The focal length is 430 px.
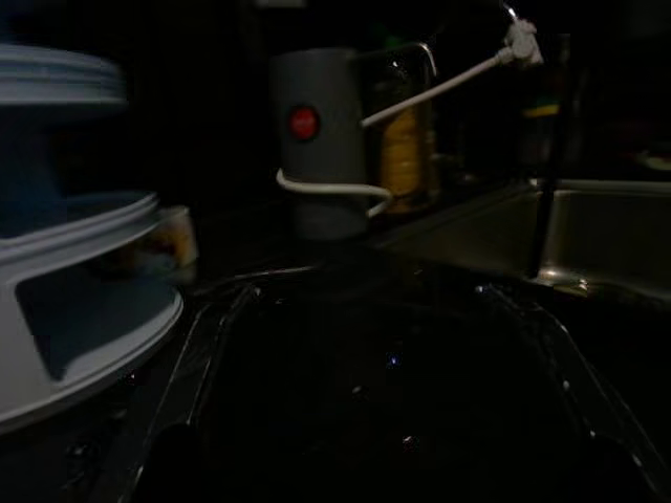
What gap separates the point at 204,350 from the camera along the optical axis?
0.077 meters

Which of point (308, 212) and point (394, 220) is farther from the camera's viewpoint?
point (394, 220)

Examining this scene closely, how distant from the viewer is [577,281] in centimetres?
83.3

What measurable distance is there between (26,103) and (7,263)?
10.2 cm

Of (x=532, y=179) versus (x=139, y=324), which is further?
(x=532, y=179)

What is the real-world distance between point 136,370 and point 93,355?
34mm

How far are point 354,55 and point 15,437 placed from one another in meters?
0.513

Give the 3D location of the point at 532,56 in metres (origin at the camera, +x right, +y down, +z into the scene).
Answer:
(0.260, -0.258, 0.574)

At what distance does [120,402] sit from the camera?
0.304 meters

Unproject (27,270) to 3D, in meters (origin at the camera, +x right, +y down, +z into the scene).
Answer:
(-0.206, 0.016, 0.280)

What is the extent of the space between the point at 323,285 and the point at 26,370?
0.855 ft

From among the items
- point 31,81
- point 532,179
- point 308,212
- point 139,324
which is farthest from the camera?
point 532,179

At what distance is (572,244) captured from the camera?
0.845 metres

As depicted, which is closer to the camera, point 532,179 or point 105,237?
point 105,237

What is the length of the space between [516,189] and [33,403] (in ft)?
2.719

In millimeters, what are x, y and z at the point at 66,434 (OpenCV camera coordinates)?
(-181, 124, 280)

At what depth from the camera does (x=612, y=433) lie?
0.066 m

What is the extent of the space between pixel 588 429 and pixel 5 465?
32.5cm

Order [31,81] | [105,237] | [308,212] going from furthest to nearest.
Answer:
[308,212] → [105,237] → [31,81]

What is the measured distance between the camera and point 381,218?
27.59 inches

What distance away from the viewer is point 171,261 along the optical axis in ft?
1.627

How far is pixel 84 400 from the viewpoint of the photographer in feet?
1.026

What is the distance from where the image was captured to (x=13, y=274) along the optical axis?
276 millimetres
